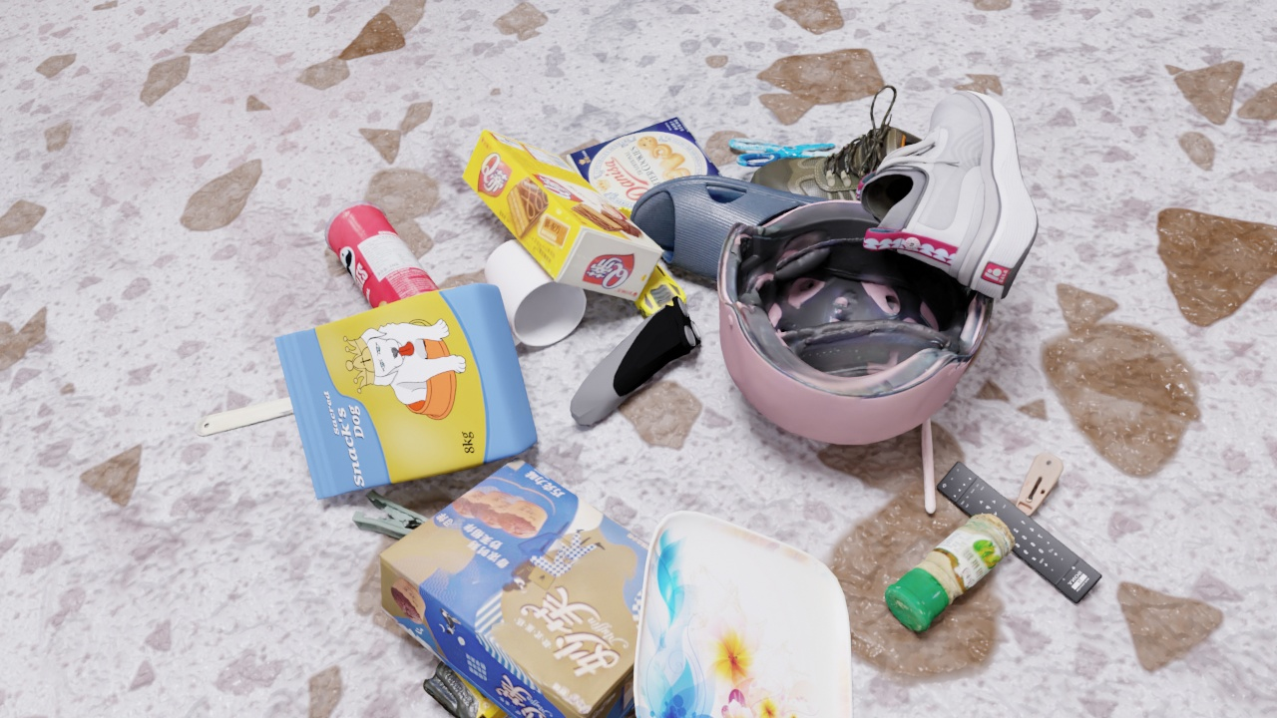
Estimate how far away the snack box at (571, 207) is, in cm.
94.6
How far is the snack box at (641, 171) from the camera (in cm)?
103.1
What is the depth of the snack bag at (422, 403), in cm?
81.6
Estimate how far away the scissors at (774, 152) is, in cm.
104.0
